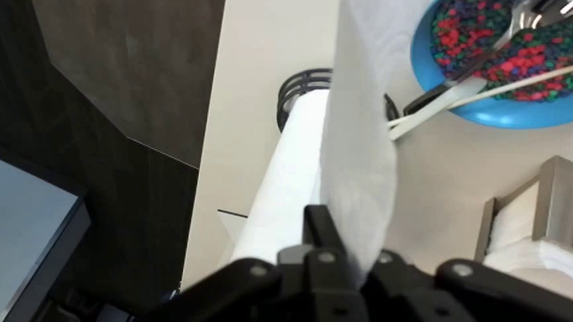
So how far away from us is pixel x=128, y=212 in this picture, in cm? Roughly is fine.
390 cm.
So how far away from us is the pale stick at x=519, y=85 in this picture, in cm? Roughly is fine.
46 cm.
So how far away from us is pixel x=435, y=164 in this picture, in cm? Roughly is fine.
68 cm.
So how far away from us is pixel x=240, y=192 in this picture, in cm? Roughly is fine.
96 cm.
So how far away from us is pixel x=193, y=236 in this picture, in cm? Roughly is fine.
126 cm.
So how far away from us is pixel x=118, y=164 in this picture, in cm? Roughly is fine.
322 cm.
